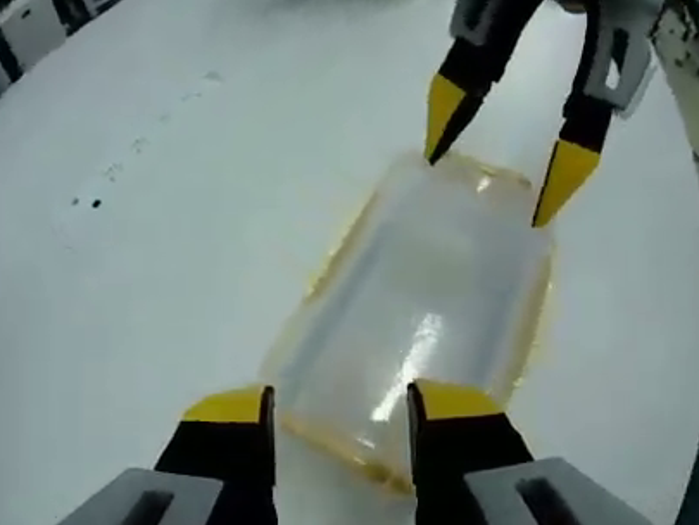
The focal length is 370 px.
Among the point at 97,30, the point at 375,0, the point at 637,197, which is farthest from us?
the point at 97,30

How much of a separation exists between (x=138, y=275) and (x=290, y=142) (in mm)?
180

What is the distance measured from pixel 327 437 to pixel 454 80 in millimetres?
212

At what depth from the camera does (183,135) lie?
0.34 meters

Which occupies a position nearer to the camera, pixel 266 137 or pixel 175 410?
pixel 175 410

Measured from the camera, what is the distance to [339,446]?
20.5 cm

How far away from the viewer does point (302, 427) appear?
211 millimetres

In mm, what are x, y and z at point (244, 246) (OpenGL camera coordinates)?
(-80, 12, -272)

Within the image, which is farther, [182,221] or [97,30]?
[97,30]

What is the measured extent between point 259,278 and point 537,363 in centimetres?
20.5

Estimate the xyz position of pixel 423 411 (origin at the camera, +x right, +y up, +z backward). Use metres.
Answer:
(0.020, -0.040, -0.091)

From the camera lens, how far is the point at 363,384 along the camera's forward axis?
0.22 meters

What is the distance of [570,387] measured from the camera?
21.0 cm

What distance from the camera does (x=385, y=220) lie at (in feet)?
0.91

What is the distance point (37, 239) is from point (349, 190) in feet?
1.10

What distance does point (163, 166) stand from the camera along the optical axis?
0.32 m

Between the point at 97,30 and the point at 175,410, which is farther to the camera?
the point at 97,30

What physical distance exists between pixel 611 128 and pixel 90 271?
0.56 meters

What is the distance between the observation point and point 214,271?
263 millimetres

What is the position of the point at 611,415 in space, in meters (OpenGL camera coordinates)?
(0.186, -0.116, -0.196)

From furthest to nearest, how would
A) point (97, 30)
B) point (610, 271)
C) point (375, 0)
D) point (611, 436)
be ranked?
point (97, 30) → point (375, 0) → point (610, 271) → point (611, 436)

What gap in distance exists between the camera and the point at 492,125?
0.33 meters

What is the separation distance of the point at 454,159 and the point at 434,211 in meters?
0.06
